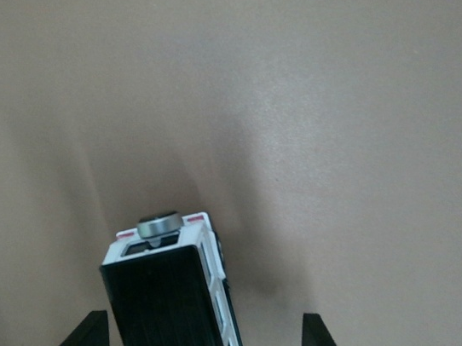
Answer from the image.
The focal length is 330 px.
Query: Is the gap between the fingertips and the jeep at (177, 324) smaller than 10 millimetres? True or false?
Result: false
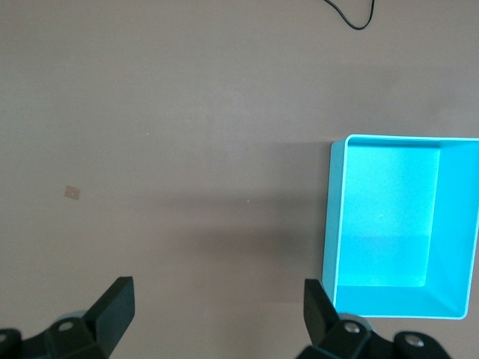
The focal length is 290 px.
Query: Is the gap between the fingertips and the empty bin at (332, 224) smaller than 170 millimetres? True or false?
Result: false
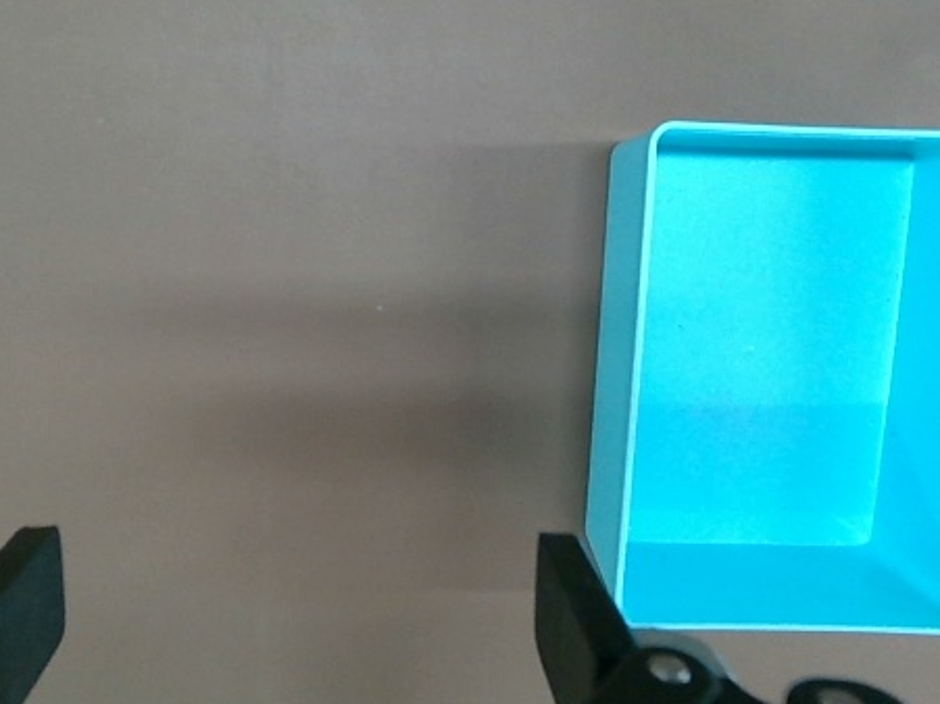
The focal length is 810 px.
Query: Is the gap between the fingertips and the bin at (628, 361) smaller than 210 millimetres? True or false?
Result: false
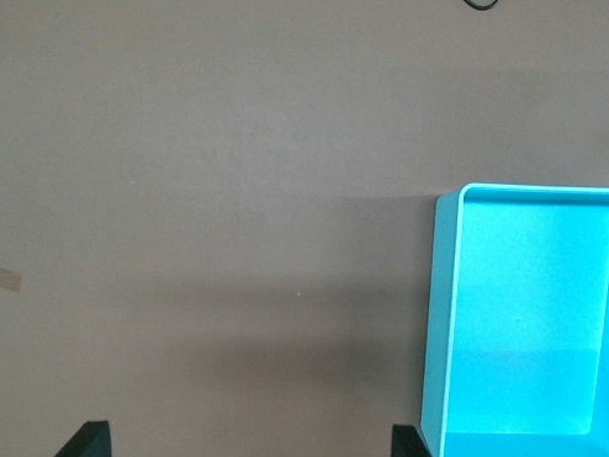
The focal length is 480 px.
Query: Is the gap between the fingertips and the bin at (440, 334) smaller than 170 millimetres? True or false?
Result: false
